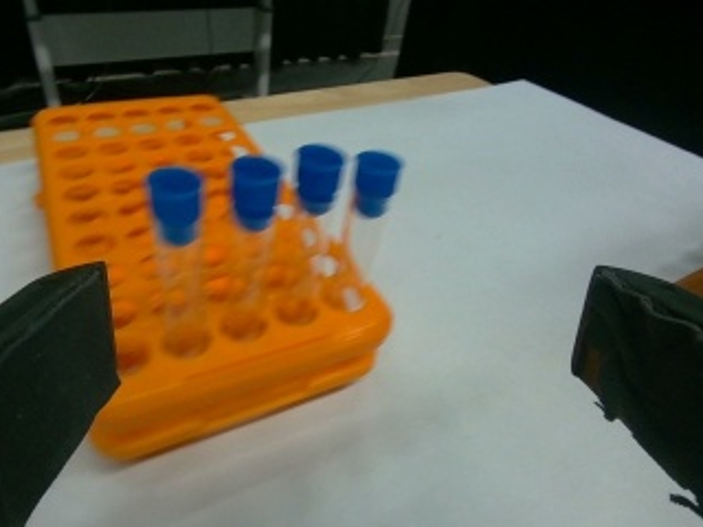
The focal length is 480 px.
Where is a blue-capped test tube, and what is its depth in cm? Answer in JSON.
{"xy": [174, 183], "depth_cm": 13.2}
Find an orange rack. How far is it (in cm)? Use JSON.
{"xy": [183, 398], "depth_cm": 16.4}
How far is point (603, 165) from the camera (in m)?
0.441
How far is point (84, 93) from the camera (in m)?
1.842
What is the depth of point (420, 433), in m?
0.211
